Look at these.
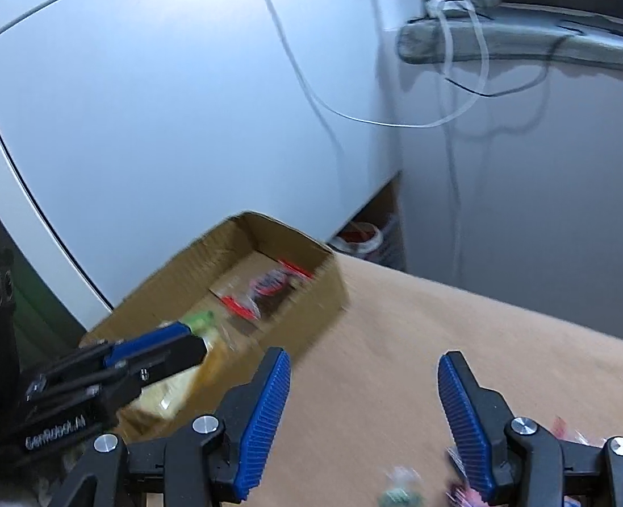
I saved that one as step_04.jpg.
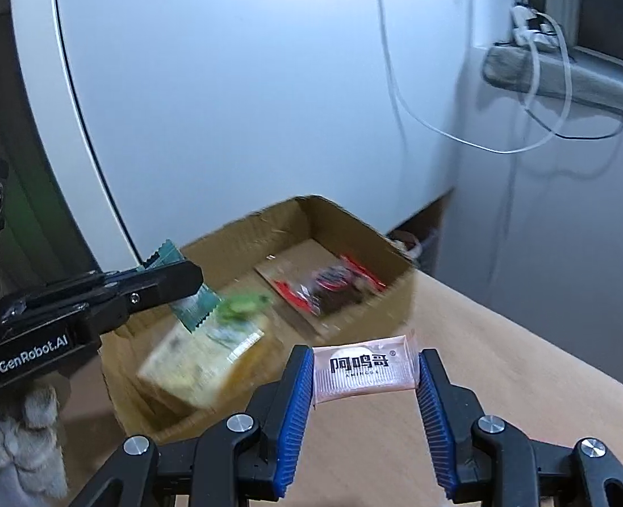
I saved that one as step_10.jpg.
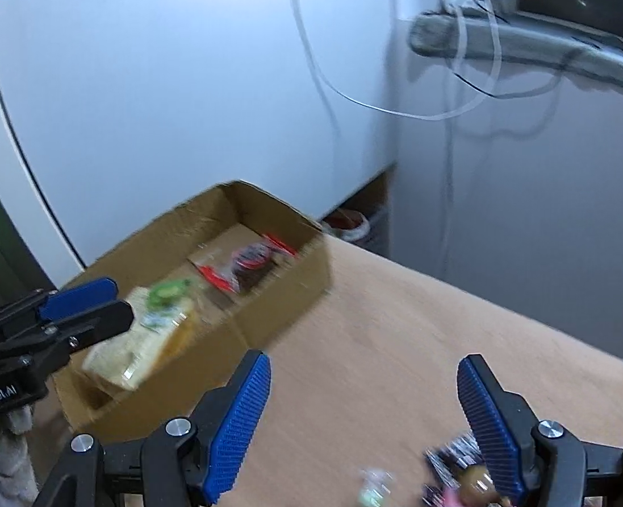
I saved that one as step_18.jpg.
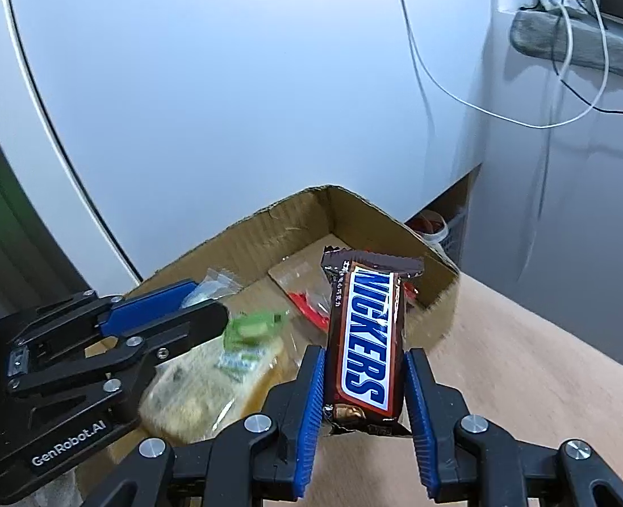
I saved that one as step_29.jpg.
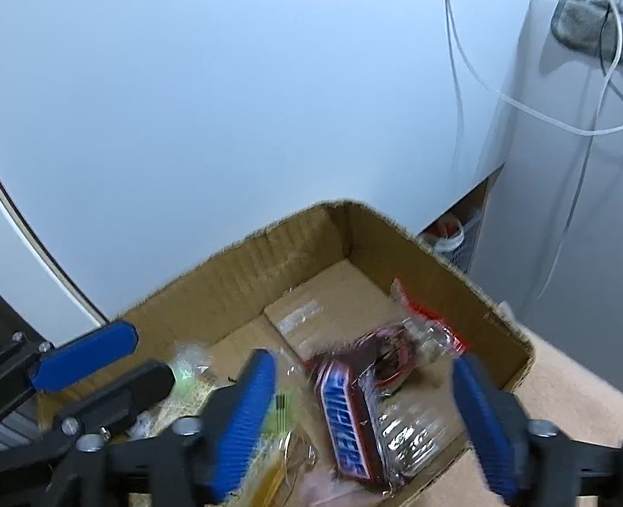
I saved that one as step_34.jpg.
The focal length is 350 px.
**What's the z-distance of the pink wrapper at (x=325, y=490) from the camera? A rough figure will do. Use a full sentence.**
From the viewpoint of this photo, the pink wrapper at (x=325, y=490) is 161 millimeters away.

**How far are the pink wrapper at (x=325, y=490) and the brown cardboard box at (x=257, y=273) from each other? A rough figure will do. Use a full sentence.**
A string stretched from the pink wrapper at (x=325, y=490) to the brown cardboard box at (x=257, y=273) would measure 144 millimeters.

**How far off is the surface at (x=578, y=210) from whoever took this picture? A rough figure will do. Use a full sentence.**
The estimated depth of the surface at (x=578, y=210) from the camera is 471 millimeters.

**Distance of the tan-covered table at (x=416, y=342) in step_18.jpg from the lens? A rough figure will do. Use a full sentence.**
The range from the camera to the tan-covered table at (x=416, y=342) in step_18.jpg is 262 millimeters.

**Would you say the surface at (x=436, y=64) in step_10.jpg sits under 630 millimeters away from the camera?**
Yes

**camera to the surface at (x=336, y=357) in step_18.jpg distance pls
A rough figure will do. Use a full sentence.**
The depth of the surface at (x=336, y=357) in step_18.jpg is 267 millimeters.

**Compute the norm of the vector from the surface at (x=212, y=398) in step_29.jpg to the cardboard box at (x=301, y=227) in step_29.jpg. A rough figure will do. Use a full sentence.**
The vector from the surface at (x=212, y=398) in step_29.jpg to the cardboard box at (x=301, y=227) in step_29.jpg has a length of 180 millimeters.

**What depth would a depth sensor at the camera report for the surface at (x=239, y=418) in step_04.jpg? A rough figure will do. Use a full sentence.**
The surface at (x=239, y=418) in step_04.jpg lies at roughly 82 millimeters from the camera.

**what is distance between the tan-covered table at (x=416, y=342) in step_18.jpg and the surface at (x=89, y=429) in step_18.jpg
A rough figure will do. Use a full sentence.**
The actual distance between the tan-covered table at (x=416, y=342) in step_18.jpg and the surface at (x=89, y=429) in step_18.jpg is close to 255 millimeters.

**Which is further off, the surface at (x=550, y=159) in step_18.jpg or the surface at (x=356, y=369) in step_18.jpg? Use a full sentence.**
For the surface at (x=550, y=159) in step_18.jpg versus the surface at (x=356, y=369) in step_18.jpg, the deeper object is the surface at (x=550, y=159) in step_18.jpg.

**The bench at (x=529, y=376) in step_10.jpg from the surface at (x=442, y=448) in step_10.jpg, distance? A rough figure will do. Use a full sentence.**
The vector from the bench at (x=529, y=376) in step_10.jpg to the surface at (x=442, y=448) in step_10.jpg has a length of 232 millimeters.

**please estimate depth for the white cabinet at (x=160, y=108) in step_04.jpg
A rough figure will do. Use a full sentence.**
The distance from the camera to the white cabinet at (x=160, y=108) in step_04.jpg is 348 millimeters.

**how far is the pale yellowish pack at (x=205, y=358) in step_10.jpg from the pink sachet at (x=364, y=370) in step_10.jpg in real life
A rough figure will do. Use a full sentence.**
distance from the pink sachet at (x=364, y=370) in step_10.jpg to the pale yellowish pack at (x=205, y=358) in step_10.jpg is roughly 180 millimeters

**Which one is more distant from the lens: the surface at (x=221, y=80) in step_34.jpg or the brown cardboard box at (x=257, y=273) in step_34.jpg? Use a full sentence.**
Of the surface at (x=221, y=80) in step_34.jpg and the brown cardboard box at (x=257, y=273) in step_34.jpg, the more remote from the camera is the brown cardboard box at (x=257, y=273) in step_34.jpg.

